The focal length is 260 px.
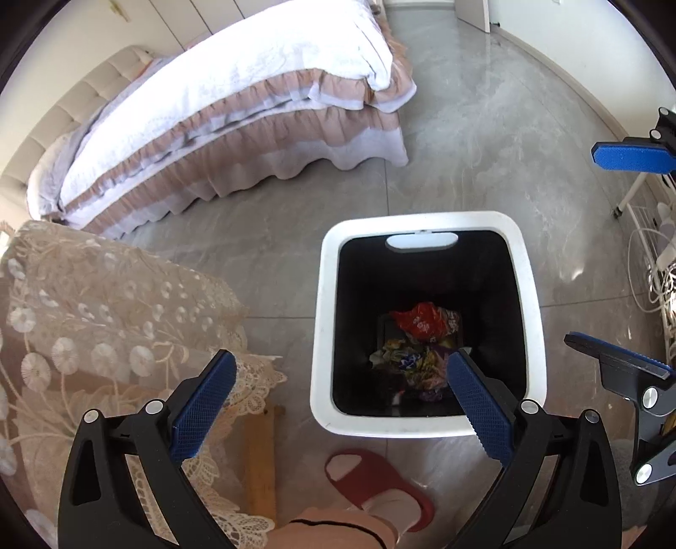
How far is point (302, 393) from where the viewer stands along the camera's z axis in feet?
1.596

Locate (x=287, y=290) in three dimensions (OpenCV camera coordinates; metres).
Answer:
(-0.118, 0.018, 0.593)

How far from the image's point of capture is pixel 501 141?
1.958 feet

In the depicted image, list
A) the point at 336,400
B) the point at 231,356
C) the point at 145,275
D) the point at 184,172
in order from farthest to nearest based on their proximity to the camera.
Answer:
the point at 184,172
the point at 145,275
the point at 336,400
the point at 231,356

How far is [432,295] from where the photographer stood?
40.1 cm

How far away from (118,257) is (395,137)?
1.895 ft

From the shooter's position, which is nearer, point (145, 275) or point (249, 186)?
point (145, 275)

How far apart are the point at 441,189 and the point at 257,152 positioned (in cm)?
48.8

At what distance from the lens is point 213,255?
71.5cm

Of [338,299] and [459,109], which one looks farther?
[459,109]

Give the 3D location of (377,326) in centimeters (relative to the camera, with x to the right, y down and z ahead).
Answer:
(6.7, 7.6, 44.7)

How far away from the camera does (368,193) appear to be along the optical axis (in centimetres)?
63.9

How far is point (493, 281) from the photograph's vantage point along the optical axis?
0.885 ft

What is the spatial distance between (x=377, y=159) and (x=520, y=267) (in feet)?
1.938

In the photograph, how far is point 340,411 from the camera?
0.646 feet

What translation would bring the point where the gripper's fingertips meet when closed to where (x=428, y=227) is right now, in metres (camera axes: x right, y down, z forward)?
(0.087, -0.088, 0.108)

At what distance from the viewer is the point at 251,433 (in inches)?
15.72

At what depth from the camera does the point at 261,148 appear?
597 millimetres

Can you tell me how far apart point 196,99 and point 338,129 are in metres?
0.350

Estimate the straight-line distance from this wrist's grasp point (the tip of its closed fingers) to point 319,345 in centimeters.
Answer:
9.4

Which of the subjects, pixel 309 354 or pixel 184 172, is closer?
pixel 309 354

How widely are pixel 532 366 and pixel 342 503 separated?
436mm

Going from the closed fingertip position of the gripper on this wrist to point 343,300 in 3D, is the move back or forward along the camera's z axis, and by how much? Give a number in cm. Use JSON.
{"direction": "forward", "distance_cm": 12.4}

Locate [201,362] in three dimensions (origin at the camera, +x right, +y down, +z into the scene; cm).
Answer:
(-12.6, 7.3, 20.7)

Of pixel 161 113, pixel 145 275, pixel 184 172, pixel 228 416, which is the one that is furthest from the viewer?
pixel 184 172

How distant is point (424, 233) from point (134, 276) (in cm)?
34.6

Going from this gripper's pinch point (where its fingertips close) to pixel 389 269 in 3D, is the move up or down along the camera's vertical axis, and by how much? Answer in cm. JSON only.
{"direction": "up", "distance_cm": 5.2}
